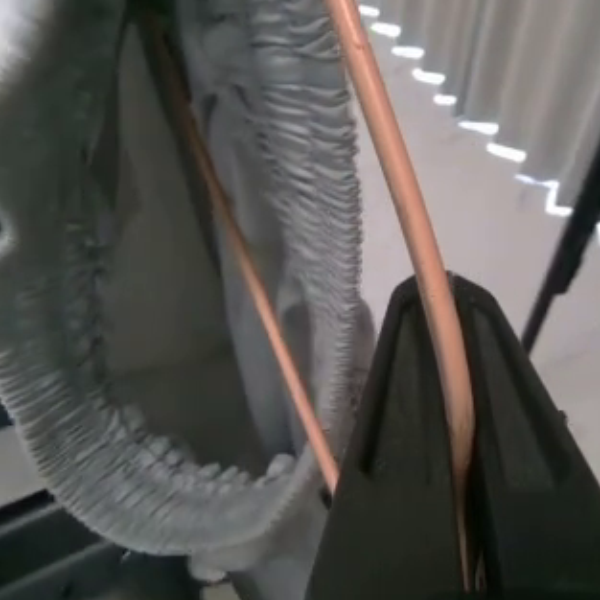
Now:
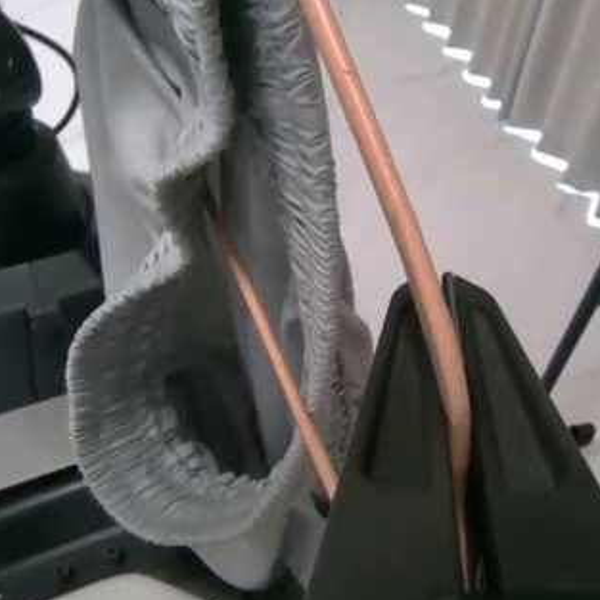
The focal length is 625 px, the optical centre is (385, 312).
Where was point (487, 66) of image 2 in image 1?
[439, 62]
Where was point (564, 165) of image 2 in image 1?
[522, 156]
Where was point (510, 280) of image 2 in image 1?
[475, 275]
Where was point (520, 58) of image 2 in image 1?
[470, 53]
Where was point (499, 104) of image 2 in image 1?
[453, 100]
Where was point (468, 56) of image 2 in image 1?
[419, 54]
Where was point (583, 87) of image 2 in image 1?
[533, 78]
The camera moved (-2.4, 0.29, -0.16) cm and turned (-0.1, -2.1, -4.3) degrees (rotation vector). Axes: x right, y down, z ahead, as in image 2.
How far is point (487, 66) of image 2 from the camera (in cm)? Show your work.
Match in image 1: (439, 62)
Lens distortion: small
Corrected for the turn = (439, 62) rotated by (0.1, 2.1, 4.3) degrees = (481, 65)
Parallax in x = 481 - 487 = -6 px, too small to triangulate
Depth by eye ≈ 218.8 cm
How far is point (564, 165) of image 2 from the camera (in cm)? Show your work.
Match in image 1: (522, 156)
Lens distortion: small
Corrected for the turn = (522, 156) rotated by (0.1, 2.1, 4.3) degrees = (558, 165)
Parallax in x = 558 - 564 = -6 px, too small to triangulate
Depth by eye ≈ 189.6 cm
